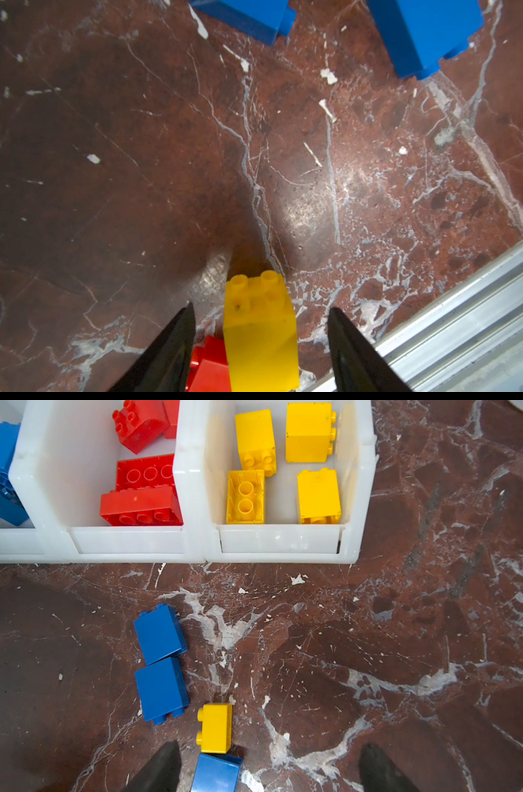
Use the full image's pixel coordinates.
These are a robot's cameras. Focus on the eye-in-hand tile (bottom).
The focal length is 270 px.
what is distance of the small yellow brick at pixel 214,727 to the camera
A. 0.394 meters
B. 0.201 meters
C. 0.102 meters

B

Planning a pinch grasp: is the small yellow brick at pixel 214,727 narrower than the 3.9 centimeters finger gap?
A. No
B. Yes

B

